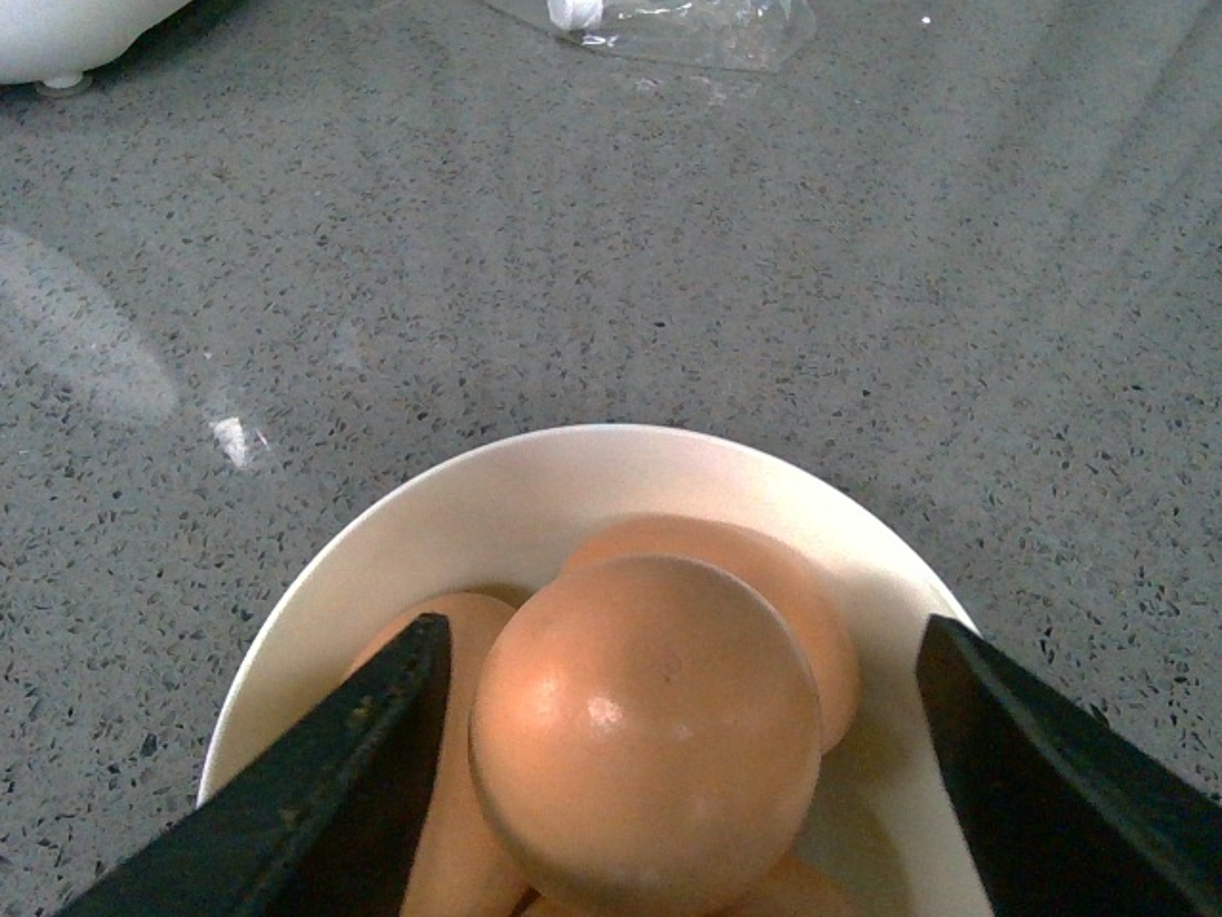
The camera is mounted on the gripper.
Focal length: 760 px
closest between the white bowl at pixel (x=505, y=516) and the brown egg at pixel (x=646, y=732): The brown egg
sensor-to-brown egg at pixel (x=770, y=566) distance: 13 centimetres
